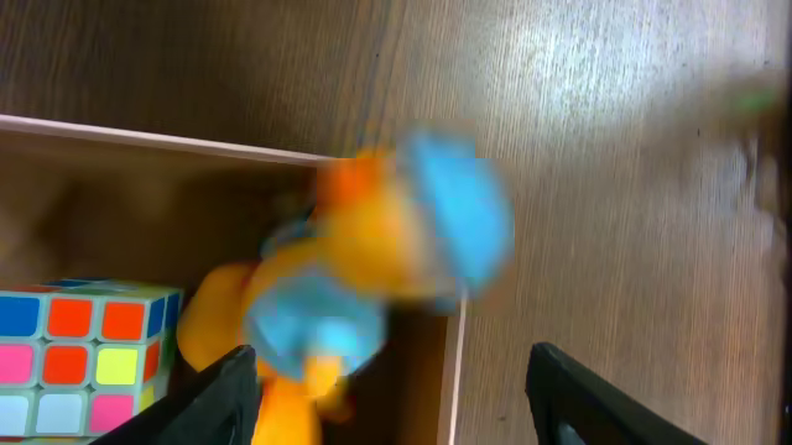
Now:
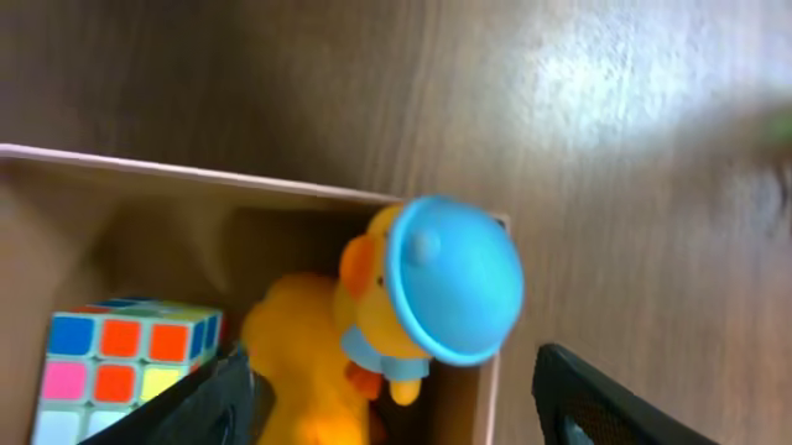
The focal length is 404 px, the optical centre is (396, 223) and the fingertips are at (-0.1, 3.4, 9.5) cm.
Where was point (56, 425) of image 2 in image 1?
[5, 410]
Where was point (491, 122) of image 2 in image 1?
[461, 93]
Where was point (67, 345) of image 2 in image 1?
[12, 326]
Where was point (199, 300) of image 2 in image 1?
[155, 278]
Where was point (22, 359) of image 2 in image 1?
out of view
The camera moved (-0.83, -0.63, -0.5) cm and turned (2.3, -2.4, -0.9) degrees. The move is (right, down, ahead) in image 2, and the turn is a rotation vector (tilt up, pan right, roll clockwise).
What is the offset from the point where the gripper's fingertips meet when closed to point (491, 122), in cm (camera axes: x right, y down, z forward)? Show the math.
Match in image 1: (461, 93)
Lens distortion: small, but there's too little parallax to triangulate reliably
Estimated depth ≈ 26.2 cm
Right of the camera = (x − centre x) × depth ÷ focal length = (491 − 396) × 26.2 ÷ 404 = 6.2 cm
Down from the camera = (y − centre y) × depth ÷ focal length = (122 − 223) × 26.2 ÷ 404 = -6.5 cm
Offset = (right, down, depth) − fingertips = (6.2, -6.5, 26.2) − (-0.1, 3.4, 9.5) = (6.3, -9.9, 16.7) cm
Between the fingers? no
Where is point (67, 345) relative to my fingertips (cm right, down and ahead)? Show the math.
Match in image 1: (12, 326)
Lens distortion: small
Corrected for the turn = (12, 326) rotated by (-2.3, 2.4, 0.9) degrees = (38, 333)
Parallax in x = 38 − 67 = -29 px
Pixels from centre = 38 − 396 = -358 px
Depth = (focal length × move right − pixels from centre × move ahead) ÷ parallax = (404 × (-0.83) − (-358) × (-0.5)) ÷ (-29) = (-335.32 − 179) ÷ (-29) = -514.32 ÷ (-29) = 17.7 cm
Right of the camera ≈ -14.7 cm
Down from the camera ≈ 5.4 cm
Offset = (right, down, depth) − fingertips = (-14.7, 5.4, 17.7) − (-0.1, 3.4, 9.5) = (-14.6, 2.0, 8.2) cm
Between the fingers? no
